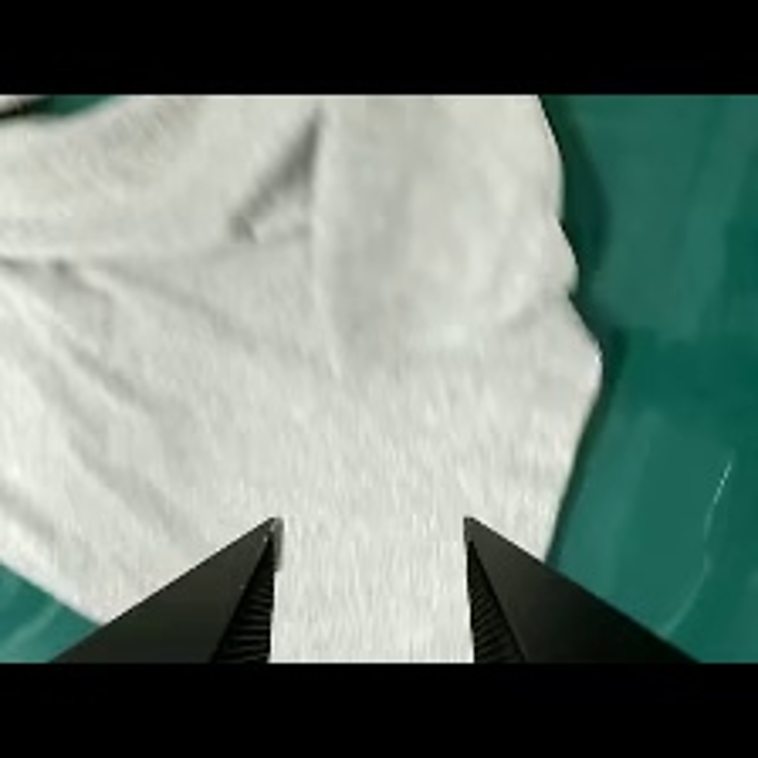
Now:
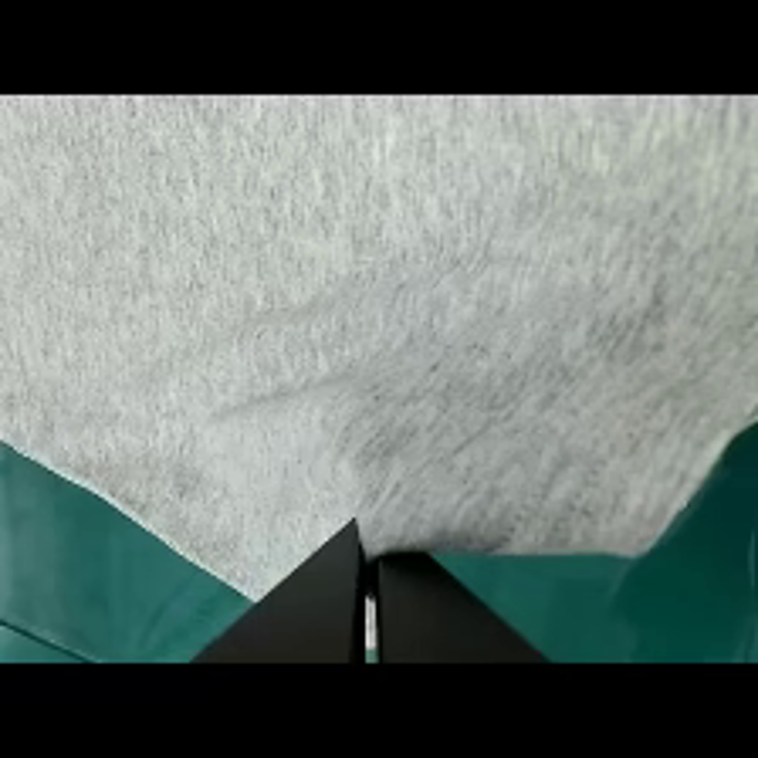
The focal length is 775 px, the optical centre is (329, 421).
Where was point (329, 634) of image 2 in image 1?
on the gripper
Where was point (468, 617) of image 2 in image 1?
on the gripper
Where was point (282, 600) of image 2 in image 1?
on the gripper
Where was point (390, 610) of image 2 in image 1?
on the gripper
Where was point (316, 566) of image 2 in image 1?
on the gripper
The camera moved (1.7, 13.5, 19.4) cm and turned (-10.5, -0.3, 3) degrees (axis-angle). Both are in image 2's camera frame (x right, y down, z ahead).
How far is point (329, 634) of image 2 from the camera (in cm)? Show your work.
In image 1: it moves with the camera, so can't triangulate
Depth by eye: about 11.4 cm
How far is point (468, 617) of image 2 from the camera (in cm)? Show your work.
In image 1: it moves with the camera, so can't triangulate
Depth by eye: about 11.7 cm
